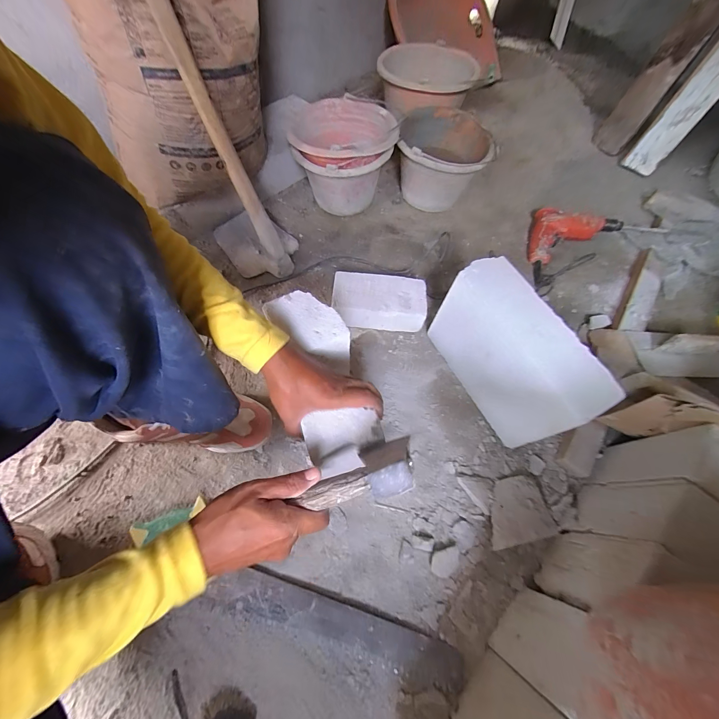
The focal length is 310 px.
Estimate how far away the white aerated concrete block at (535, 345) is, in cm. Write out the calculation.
Endpoints: (461, 270), (576, 428)
Physical span ≈ 36.0 cm
Apparent span = √((576 - 461)² + (428 - 270)²) = 195 px
Distance from the camera = focal length · physical span / apparent span = 310 · 36.0 / 195 = 57.2 cm
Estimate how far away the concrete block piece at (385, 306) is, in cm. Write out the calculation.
Endpoints: (332, 298), (427, 306)
Physical span ≈ 21.3 cm
Apparent span = √((427 - 332)² + (306 - 298)²) = 95 px
Distance from the camera = focal length · physical span / apparent span = 310 · 21.3 / 95 = 69.5 cm
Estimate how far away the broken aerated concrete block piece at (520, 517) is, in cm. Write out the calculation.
Endpoints: (521, 475), (521, 545)
Physical span ≈ 12.2 cm
Apparent span = 545 - 475 = 70 px
Distance from the camera = focal length · physical span / apparent span = 310 · 12.2 / 70 = 54.0 cm
